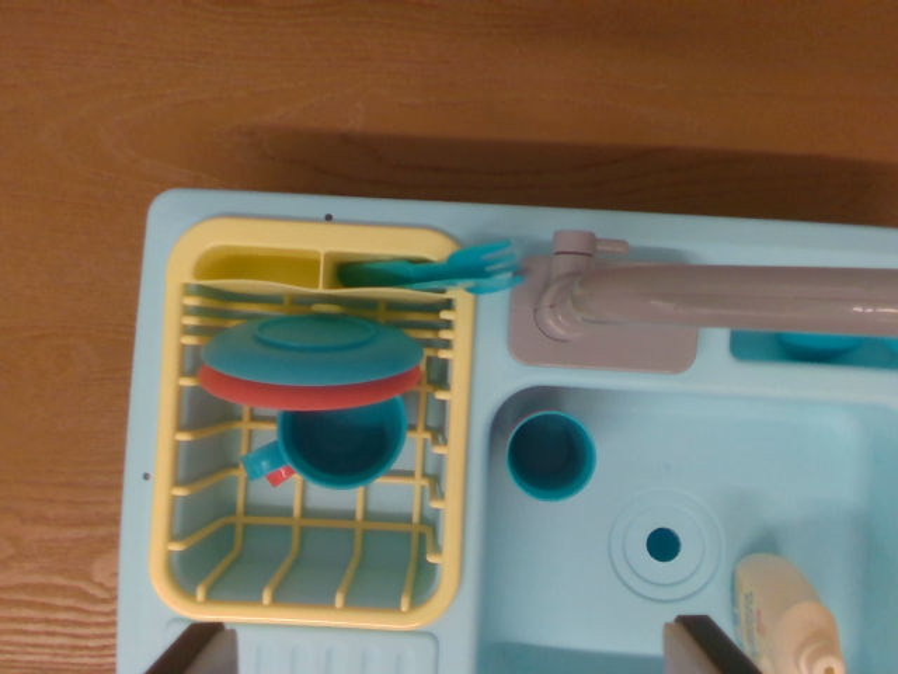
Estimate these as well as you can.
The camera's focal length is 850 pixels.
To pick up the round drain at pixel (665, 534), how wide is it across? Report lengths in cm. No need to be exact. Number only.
6
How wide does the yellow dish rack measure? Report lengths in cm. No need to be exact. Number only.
14
